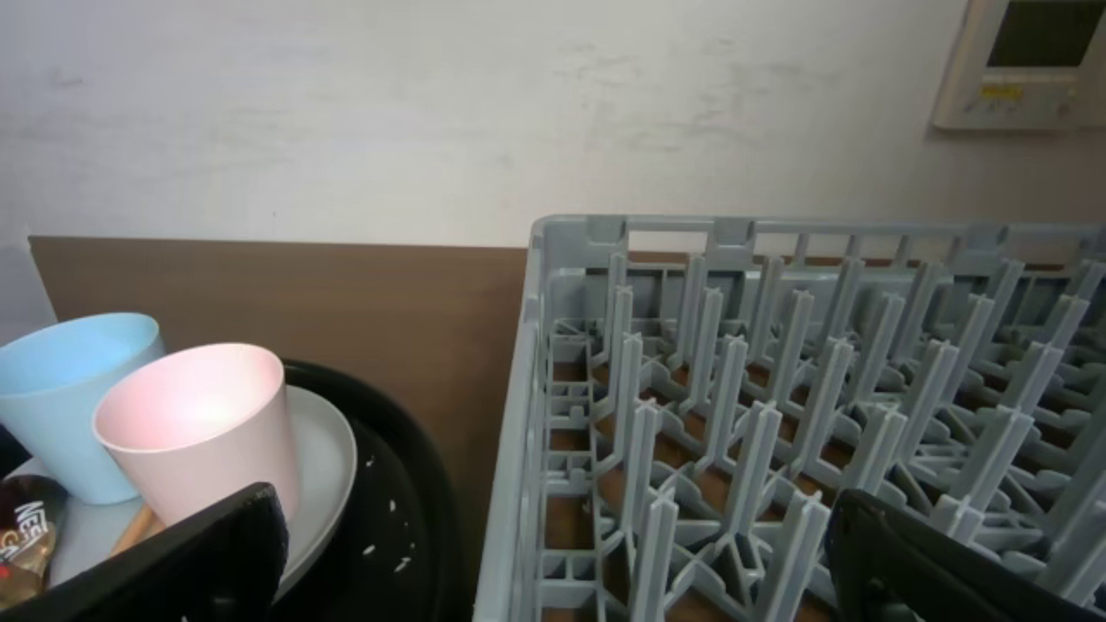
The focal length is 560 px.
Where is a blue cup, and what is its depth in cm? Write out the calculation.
Location: (71, 360)
Opposite edges: (82, 318), (82, 500)
Span in pixels = 500 - 318 = 182 px
Physical span ~ 9.7 cm
Distance from the camera = focal length * physical span / span in pixels = 560 * 9.7 / 182 = 29.8 cm
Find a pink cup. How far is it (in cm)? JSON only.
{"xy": [190, 422], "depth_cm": 28.2}
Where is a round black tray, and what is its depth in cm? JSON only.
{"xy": [382, 576], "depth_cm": 26.3}
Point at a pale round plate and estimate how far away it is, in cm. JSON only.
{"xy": [94, 527], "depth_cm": 28.6}
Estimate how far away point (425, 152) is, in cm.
58.8
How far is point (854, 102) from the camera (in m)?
0.546
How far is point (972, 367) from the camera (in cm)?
40.6
